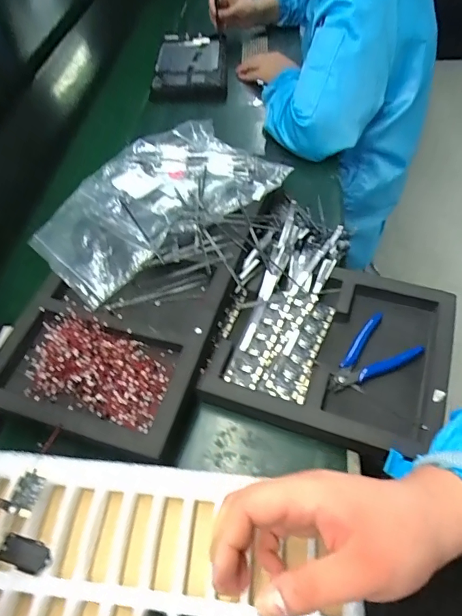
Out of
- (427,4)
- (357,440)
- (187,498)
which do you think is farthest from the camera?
(427,4)

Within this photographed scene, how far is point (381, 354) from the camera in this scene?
1.654 feet

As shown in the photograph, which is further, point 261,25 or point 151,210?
point 261,25

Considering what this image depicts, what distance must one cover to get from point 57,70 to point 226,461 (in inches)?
48.07

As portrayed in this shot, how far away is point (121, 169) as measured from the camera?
25.46 inches

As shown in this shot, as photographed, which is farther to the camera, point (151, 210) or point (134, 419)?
point (151, 210)

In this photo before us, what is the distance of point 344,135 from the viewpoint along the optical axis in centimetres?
71.8

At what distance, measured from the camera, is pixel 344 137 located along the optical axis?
72.0 cm

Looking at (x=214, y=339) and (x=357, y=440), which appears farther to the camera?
(x=214, y=339)

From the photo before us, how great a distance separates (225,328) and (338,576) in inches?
13.03

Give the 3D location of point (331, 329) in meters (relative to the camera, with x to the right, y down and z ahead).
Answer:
(0.122, 0.026, 0.525)

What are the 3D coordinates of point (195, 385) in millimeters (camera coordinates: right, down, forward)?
(-39, 86, 474)

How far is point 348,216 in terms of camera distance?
102.5cm

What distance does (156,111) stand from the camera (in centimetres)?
92.8

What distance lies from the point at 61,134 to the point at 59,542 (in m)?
0.920

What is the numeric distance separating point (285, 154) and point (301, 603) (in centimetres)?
69.2

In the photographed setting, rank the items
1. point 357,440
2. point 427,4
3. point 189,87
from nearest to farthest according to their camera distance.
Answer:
point 357,440 < point 427,4 < point 189,87

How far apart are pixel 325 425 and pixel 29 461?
27.7 cm

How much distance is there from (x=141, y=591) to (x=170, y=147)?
22.45 inches

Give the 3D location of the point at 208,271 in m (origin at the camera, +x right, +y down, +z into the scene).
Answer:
(-0.028, -0.045, 0.529)

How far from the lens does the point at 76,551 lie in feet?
1.123

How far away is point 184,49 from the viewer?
3.245 feet

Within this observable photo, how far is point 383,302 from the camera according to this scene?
54.7 centimetres
